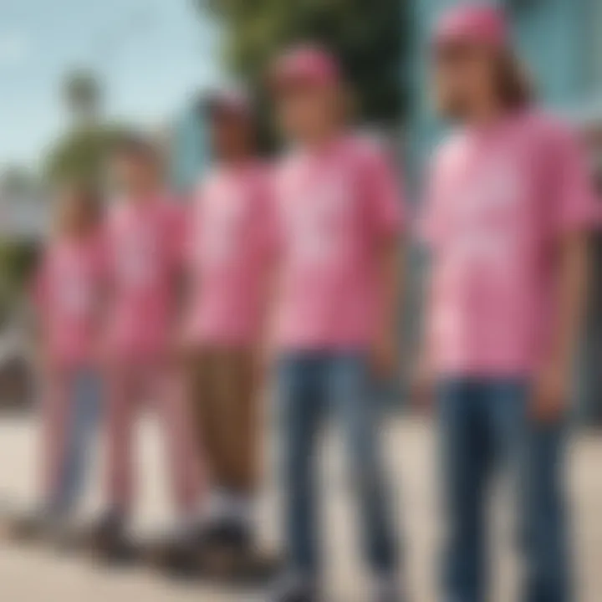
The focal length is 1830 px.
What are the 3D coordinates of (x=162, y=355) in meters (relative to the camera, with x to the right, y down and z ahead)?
(-0.39, 0.16, 5.19)

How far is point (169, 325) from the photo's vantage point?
5176 mm

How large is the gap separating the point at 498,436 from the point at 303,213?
0.84 meters

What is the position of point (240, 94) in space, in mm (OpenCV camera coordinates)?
(-154, -525, 4660)

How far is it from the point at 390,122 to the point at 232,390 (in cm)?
589

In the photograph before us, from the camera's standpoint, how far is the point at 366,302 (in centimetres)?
407

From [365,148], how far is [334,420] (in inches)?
24.3

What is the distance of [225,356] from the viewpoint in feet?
15.5

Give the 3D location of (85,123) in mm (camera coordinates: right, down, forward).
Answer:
(-579, -478, 4918)

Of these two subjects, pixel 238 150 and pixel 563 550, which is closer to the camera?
pixel 563 550

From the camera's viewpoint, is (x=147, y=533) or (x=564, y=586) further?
(x=147, y=533)

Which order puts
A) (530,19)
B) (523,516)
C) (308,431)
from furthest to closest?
(530,19) → (308,431) → (523,516)

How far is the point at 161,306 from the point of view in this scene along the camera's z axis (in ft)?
16.9

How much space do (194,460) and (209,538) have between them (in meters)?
0.37

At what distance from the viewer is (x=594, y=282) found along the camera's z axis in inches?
519

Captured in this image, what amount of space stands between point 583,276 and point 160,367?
2.01 m

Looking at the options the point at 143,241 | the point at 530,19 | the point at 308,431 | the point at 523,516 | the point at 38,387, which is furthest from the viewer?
the point at 530,19

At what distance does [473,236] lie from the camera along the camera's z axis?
3.53 meters

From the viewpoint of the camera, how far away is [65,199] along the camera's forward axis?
539 cm

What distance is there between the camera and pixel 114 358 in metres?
5.29

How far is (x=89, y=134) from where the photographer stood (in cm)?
487

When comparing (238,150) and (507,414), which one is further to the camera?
(238,150)

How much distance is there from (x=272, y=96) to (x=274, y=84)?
176mm
